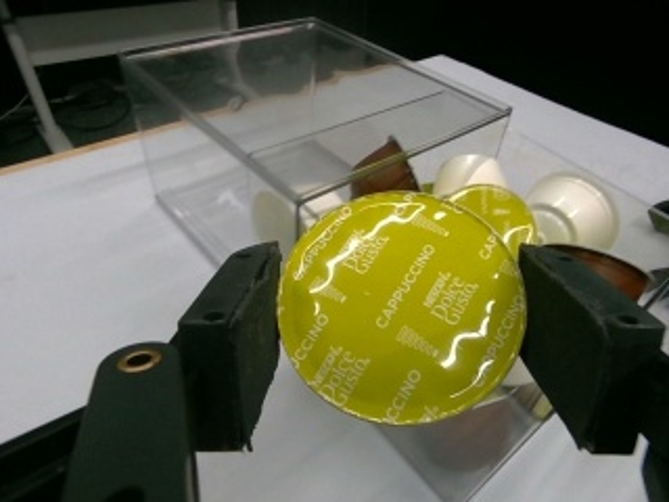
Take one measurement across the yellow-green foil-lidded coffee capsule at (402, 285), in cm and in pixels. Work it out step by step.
Real span ≈ 4.7 cm
Edge pixels: (402, 193), (402, 423)
Span in the image = 423 − 193 = 230 px
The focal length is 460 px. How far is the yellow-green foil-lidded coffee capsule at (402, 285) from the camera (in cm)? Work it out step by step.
Distance from the camera = focal length × real span / span in the image = 460 × 4.7 / 230 = 9.4 cm
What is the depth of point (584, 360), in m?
0.072
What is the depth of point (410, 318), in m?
0.087
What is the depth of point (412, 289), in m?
0.089
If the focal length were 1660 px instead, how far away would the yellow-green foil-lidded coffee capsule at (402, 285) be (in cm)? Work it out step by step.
Distance from the camera = focal length × real span / span in the image = 1660 × 4.7 / 230 = 33.9 cm
